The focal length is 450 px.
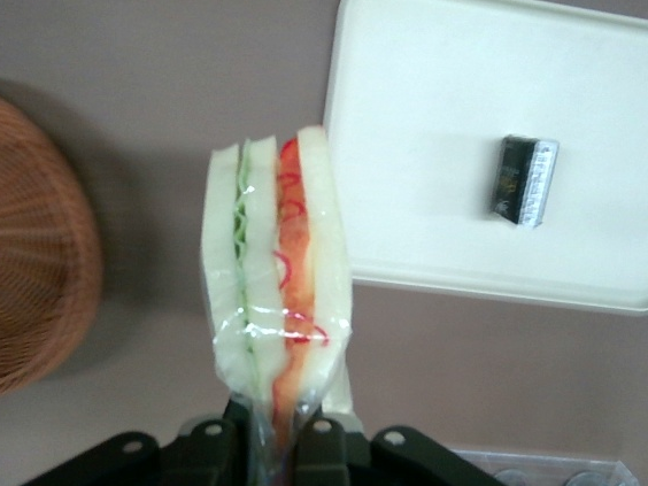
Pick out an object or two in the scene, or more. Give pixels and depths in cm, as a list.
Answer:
- wrapped white-bread sandwich wedge [276,268]: 14.4 cm

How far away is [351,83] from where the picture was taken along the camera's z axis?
38.8cm

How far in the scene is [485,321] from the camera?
0.456m

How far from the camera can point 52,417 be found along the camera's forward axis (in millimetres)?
481

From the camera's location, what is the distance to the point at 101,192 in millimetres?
414

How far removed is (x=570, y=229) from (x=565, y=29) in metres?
0.182

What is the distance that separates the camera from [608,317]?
45.6 centimetres

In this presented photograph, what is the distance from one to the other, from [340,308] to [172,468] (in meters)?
0.064

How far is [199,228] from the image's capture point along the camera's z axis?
1.385 feet

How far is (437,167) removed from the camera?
40.9 centimetres

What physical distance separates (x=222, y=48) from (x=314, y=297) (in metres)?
0.314

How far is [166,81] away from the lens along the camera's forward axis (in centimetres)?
38.8

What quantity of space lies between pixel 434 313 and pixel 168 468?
0.390 metres

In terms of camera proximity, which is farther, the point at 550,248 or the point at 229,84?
the point at 550,248

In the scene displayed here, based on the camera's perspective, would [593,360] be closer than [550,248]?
No

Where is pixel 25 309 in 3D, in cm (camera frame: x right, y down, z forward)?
(-28.3, 6.3, 43.0)

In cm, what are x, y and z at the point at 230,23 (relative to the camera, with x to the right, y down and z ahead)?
(-7.8, -18.4, 37.6)

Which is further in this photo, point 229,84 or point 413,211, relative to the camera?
point 413,211
